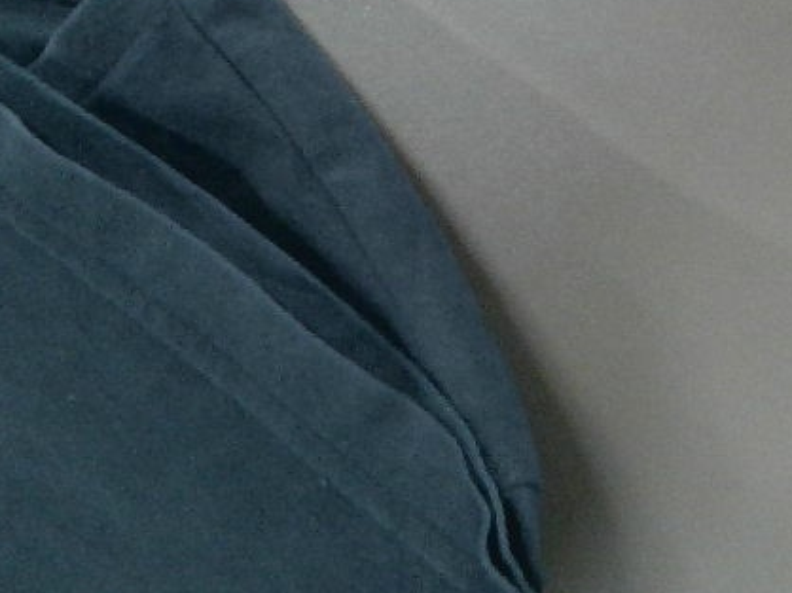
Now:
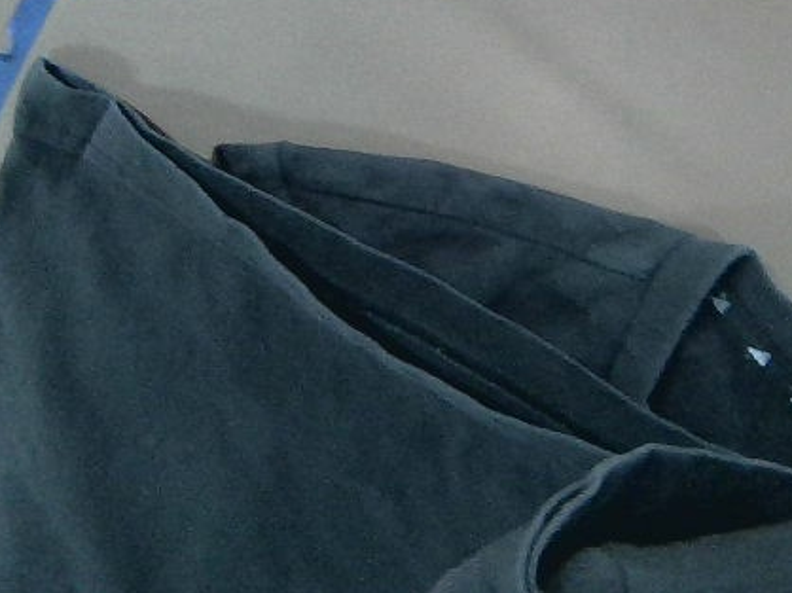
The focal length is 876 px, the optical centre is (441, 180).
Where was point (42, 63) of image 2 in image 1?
out of view
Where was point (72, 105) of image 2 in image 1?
out of view
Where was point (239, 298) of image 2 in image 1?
out of view
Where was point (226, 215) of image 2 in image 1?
out of view
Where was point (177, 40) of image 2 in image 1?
out of view
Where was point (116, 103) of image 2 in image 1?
out of view
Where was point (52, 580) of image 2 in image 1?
out of view
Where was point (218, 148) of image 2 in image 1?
out of view
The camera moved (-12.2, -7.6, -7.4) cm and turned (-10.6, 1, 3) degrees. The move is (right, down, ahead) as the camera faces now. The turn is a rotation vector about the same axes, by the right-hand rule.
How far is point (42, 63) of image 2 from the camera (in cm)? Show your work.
In image 1: out of view, so can't triangulate
Depth ≈ 27.7 cm
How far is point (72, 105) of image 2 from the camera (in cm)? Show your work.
In image 1: out of view, so can't triangulate
Depth ≈ 27.7 cm
